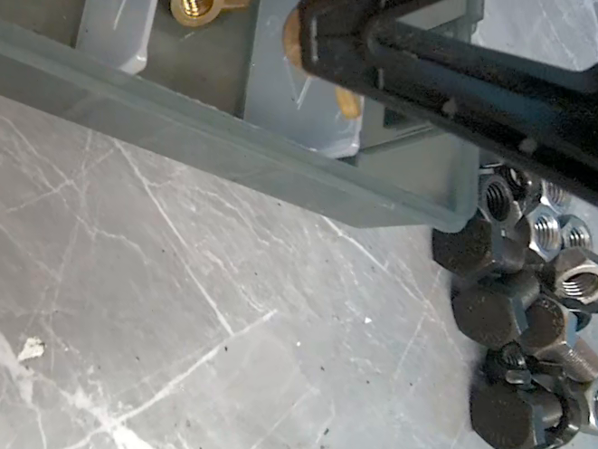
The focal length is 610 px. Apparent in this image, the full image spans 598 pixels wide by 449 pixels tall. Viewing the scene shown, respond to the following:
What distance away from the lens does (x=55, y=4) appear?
17.6 centimetres

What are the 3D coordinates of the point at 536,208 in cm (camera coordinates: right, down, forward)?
(10.4, -0.9, 32.2)

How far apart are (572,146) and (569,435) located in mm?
218

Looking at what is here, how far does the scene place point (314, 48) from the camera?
13.1cm

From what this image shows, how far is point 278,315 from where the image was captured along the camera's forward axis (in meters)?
0.228

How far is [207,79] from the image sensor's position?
0.698 feet

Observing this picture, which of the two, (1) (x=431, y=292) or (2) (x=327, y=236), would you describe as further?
(1) (x=431, y=292)

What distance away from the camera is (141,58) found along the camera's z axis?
134mm

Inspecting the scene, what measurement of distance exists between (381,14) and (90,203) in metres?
0.104

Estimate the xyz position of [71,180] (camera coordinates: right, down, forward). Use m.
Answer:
(-0.071, -0.013, 0.178)

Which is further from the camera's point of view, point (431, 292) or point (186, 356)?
point (431, 292)

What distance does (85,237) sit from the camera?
0.590ft

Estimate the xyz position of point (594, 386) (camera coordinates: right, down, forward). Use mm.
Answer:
(130, 69, 337)

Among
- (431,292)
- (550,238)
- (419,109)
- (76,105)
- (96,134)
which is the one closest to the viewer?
(419,109)

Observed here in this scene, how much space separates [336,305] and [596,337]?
0.584ft

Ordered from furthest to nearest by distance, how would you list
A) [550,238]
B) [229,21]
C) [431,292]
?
[550,238] > [431,292] > [229,21]

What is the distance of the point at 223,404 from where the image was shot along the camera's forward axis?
210mm

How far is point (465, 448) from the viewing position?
0.289 meters

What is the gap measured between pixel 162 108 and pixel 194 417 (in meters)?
0.101

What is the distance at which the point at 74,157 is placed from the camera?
17.9cm

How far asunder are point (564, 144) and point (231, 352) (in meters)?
0.125

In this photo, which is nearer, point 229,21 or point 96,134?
point 96,134

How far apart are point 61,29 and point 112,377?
4.06 inches
